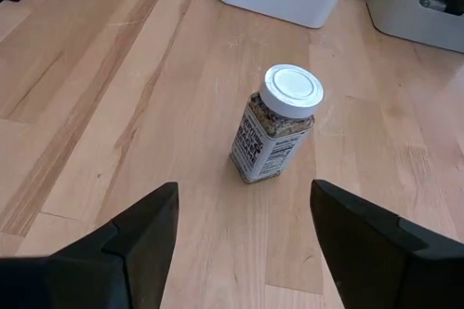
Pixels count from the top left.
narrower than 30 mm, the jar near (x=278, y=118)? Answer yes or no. no
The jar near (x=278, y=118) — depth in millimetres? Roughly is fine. 219
